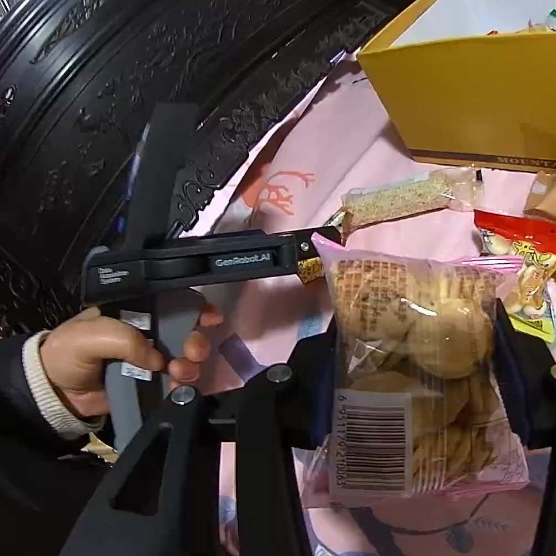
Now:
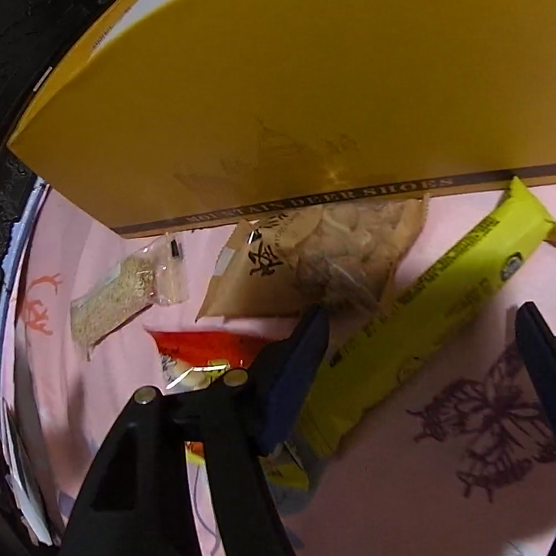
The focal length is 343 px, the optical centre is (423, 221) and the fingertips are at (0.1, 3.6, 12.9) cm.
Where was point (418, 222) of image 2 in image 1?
out of view
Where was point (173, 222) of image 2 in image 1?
[482, 158]
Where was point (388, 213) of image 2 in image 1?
out of view
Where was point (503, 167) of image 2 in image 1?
out of view
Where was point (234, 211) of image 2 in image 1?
[541, 162]
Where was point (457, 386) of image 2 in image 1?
out of view
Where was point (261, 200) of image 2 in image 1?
out of view
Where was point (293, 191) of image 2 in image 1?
out of view
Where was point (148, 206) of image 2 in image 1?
[469, 141]
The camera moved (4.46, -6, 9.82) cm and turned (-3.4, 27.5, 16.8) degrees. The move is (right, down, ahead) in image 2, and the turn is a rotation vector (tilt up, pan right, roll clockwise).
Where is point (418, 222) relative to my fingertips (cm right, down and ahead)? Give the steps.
In image 1: out of view, so can't triangulate
Depth by eye ≈ 14.5 cm
Right of the camera = (x - centre x) * depth / focal length = (418 - 423) * 14.5 / 343 = -0.2 cm
Down from the camera = (y - centre y) * depth / focal length = (222 - 221) * 14.5 / 343 = 0.0 cm
Offset = (right, down, depth) - fingertips = (-0.2, 0.0, 14.5) - (0.1, 3.6, 12.9) = (-0.3, -3.6, 1.6) cm
Would the fingertips close on that exact spot? no
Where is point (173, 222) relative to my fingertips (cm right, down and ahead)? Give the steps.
In image 1: (482, 158)
Lens distortion: too large to triangulate
Depth by eye ≈ 15.8 cm
Right of the camera ≈ -14.3 cm
Down from the camera ≈ 0.1 cm
Offset = (right, down, depth) - fingertips = (-14.3, 0.1, 15.8) - (0.1, 3.6, 12.9) = (-14.4, -3.5, 2.9) cm
Would the fingertips close on that exact spot? no
